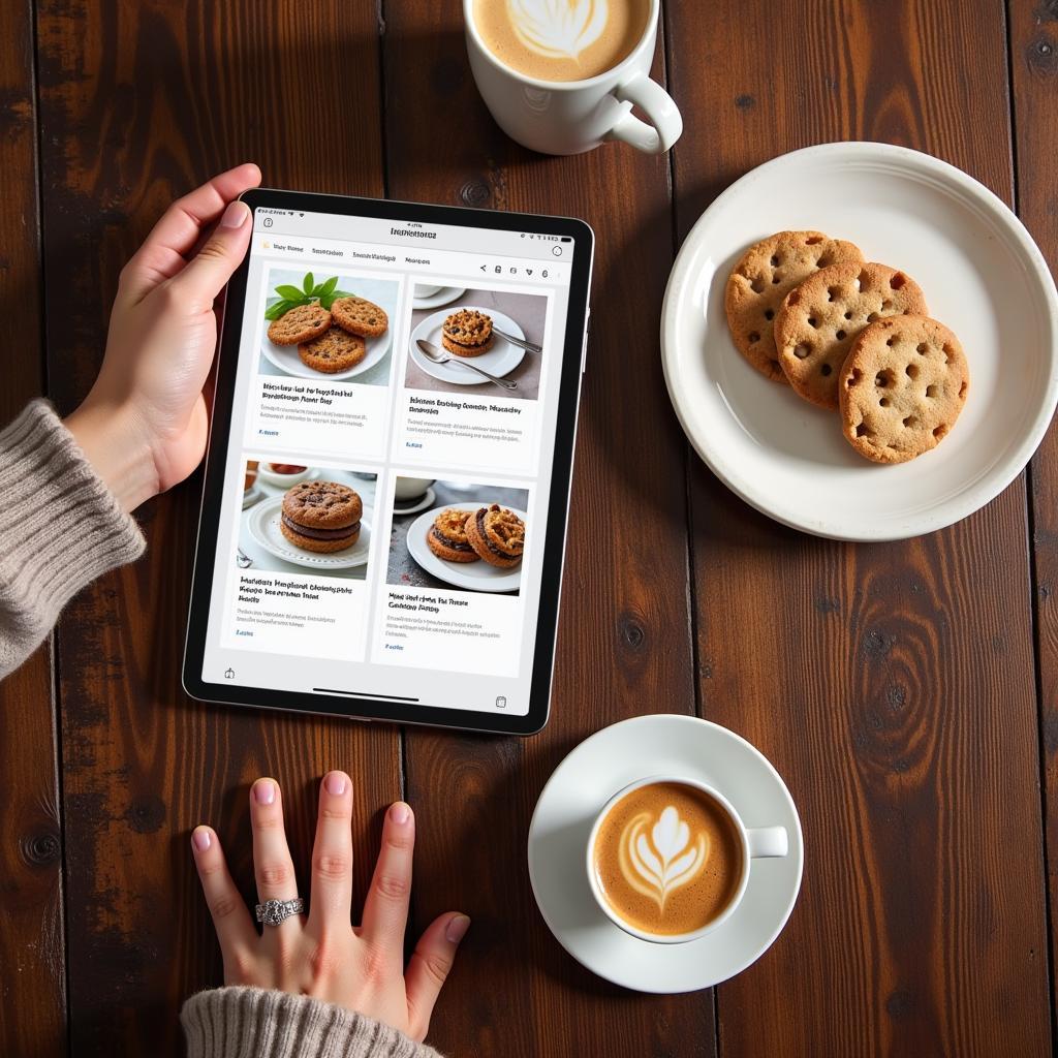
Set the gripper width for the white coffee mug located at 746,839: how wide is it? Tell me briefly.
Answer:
It's about 3.0 inches across.
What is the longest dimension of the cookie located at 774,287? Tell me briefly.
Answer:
2.7 inches or so.
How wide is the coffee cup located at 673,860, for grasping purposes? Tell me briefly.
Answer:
Something like 3.1 inches.
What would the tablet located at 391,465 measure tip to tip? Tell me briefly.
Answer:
I make the tablet located at 391,465 about 10.1 inches.
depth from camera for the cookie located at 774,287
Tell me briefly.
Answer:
Roughly 29.5 inches.
